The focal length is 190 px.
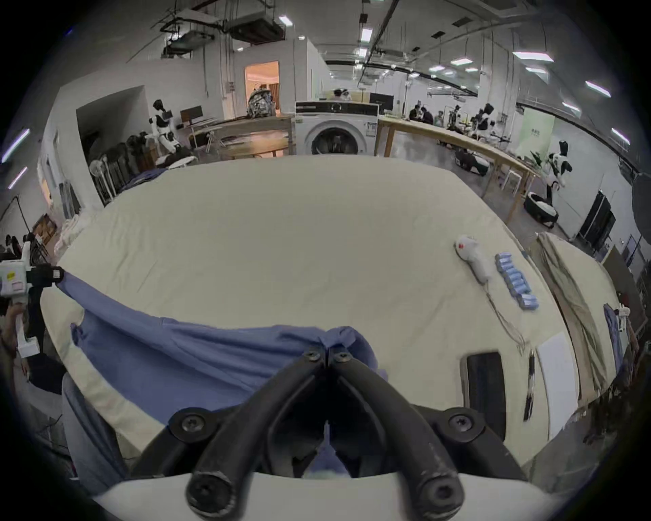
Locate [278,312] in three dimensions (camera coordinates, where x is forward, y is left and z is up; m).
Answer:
(0.287, 0.073, -0.081)

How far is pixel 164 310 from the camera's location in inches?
10.74

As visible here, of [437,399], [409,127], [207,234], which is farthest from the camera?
[409,127]

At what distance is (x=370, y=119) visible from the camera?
1093 millimetres

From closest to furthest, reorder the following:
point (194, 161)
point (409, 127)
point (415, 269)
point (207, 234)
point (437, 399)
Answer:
point (437, 399)
point (415, 269)
point (207, 234)
point (409, 127)
point (194, 161)

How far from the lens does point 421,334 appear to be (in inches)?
10.04

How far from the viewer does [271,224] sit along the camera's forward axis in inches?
17.42

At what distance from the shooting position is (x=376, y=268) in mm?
349

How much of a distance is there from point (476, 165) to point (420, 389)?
4.322 metres

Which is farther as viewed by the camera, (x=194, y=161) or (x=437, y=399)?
(x=194, y=161)

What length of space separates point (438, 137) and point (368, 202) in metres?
1.200

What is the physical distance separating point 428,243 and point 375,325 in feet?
0.811

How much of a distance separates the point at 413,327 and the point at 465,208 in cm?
52.6

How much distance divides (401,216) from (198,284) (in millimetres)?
496

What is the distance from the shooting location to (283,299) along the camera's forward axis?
304 mm

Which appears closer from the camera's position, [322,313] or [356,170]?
[322,313]

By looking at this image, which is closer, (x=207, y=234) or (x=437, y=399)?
(x=437, y=399)

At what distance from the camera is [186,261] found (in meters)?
0.357

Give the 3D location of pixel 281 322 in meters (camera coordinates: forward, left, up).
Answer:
(0.276, 0.066, -0.092)

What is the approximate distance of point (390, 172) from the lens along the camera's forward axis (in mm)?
710

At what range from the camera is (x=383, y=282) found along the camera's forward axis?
0.326m

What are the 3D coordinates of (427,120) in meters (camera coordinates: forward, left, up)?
(5.194, -3.739, 5.127)

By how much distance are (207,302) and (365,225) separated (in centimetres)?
36.8
